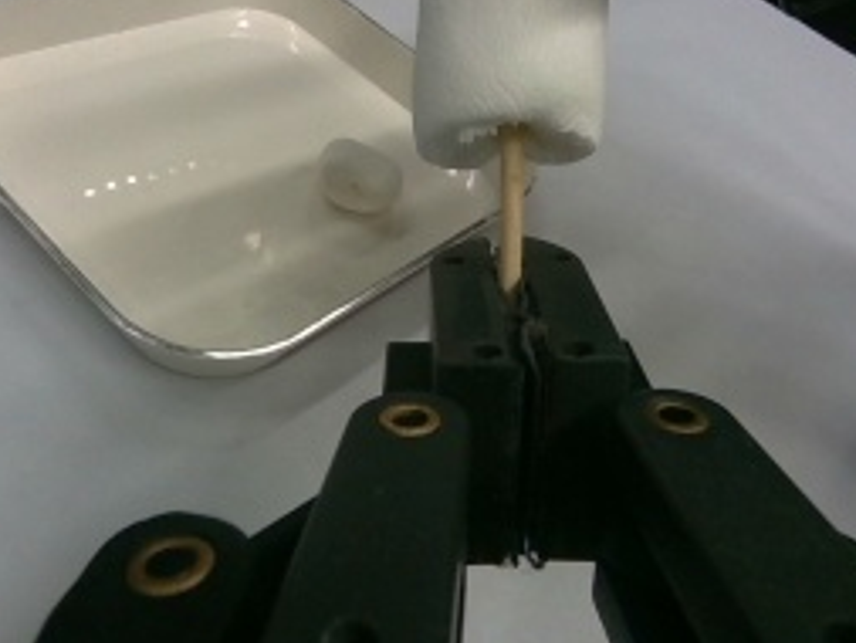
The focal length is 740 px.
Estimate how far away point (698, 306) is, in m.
0.251
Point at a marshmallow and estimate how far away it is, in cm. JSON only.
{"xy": [512, 28], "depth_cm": 10.1}
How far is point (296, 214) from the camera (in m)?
0.221
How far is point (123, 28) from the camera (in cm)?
25.4
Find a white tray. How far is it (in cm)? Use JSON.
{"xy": [18, 15], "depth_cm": 22.6}
